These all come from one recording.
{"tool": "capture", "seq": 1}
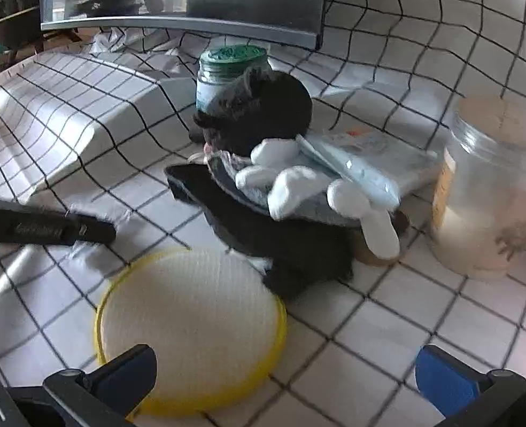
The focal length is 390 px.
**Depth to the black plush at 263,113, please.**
288 millimeters

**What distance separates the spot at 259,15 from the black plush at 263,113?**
158 millimeters

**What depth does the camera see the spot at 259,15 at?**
377 millimeters

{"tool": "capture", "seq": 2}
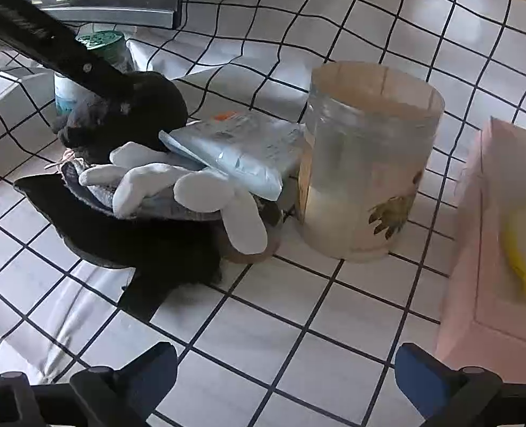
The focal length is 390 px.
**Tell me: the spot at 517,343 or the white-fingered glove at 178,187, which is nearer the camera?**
the spot at 517,343

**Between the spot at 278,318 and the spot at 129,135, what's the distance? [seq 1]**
269 millimeters

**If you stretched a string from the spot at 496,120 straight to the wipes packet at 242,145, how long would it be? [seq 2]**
194 millimeters

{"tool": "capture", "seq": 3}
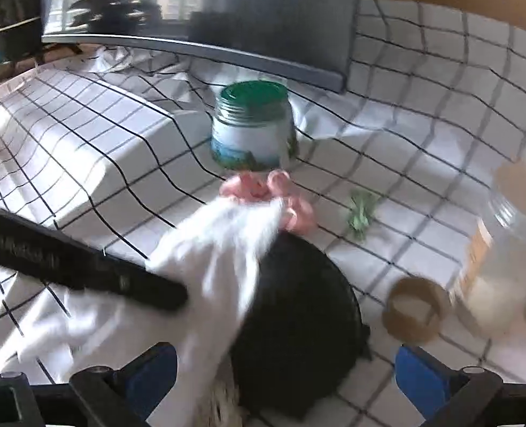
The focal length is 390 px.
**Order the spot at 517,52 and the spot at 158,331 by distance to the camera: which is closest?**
the spot at 158,331

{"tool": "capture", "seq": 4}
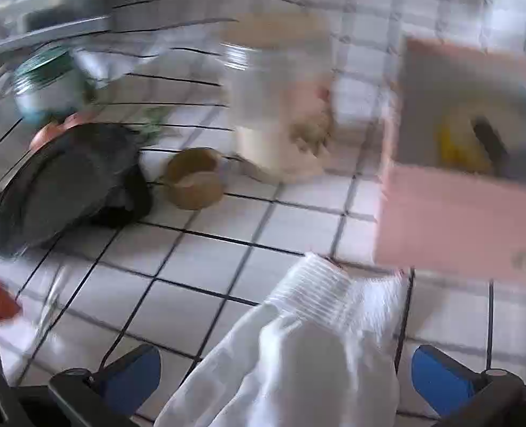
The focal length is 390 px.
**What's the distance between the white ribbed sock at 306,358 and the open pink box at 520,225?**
129 millimeters

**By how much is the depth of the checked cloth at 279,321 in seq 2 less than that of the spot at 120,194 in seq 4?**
39 millimeters

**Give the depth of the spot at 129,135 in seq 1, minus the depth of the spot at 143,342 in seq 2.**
195 millimeters

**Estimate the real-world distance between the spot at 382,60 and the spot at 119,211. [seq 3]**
320 millimeters

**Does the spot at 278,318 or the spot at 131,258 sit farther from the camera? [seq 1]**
the spot at 131,258

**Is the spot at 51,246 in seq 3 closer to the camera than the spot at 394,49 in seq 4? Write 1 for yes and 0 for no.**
1

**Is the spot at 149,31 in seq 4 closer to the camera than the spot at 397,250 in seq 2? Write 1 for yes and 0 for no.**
0

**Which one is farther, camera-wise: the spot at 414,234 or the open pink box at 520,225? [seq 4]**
the spot at 414,234

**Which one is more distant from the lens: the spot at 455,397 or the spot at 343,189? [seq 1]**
the spot at 343,189

